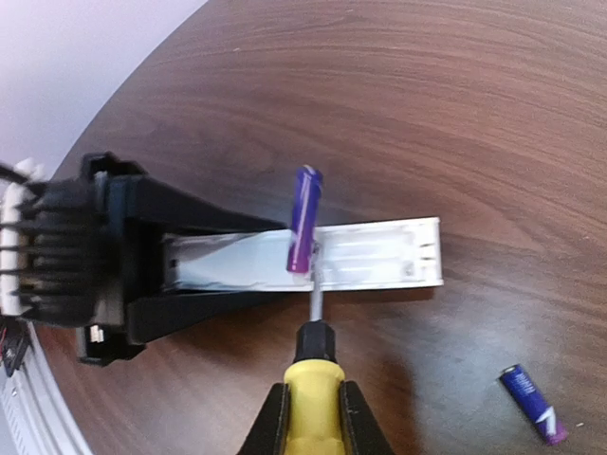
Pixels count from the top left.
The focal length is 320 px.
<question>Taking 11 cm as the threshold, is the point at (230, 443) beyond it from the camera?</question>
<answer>yes</answer>
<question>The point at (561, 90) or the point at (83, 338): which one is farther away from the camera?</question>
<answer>the point at (561, 90)</answer>
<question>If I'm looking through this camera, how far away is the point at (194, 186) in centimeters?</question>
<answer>around 25.0 cm</answer>
